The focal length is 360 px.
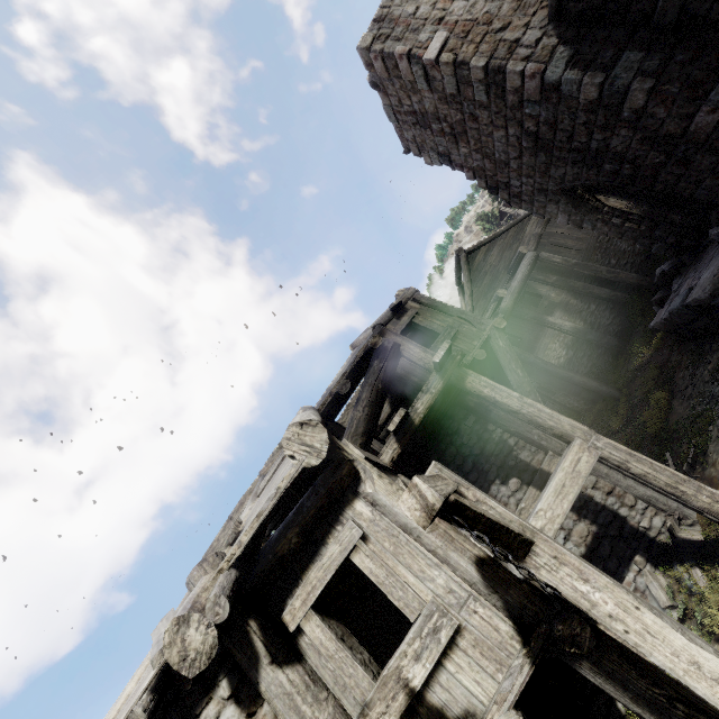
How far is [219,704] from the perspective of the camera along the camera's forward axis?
4000mm

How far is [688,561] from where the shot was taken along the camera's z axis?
6.38 meters

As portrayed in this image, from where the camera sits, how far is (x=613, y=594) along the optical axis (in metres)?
2.48

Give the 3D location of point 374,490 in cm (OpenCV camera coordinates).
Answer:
(18, 160, 438)

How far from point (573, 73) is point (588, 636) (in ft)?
30.9

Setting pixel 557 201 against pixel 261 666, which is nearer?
pixel 261 666

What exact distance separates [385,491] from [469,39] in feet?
33.0

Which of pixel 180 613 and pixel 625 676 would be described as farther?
pixel 180 613

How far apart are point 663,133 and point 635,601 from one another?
30.0 feet

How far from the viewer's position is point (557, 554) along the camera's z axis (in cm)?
264

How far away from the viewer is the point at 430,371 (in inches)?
296

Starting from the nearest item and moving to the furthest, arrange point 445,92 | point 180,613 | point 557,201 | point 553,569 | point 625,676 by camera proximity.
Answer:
point 553,569 → point 625,676 → point 180,613 → point 445,92 → point 557,201

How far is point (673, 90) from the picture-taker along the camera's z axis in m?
6.54

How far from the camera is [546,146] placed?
945 centimetres

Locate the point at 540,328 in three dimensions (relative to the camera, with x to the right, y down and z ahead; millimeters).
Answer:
(8619, -1468, 17078)

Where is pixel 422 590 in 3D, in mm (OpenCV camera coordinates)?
(691, 2515, 3916)

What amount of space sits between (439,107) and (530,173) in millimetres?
3343

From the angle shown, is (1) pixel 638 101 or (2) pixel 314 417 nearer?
(2) pixel 314 417

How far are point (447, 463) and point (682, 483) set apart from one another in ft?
14.2

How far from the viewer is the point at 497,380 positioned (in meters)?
10.6

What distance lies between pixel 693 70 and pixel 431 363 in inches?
275

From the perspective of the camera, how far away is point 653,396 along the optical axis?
11.1 meters

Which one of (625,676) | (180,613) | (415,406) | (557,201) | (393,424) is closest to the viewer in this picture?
(625,676)
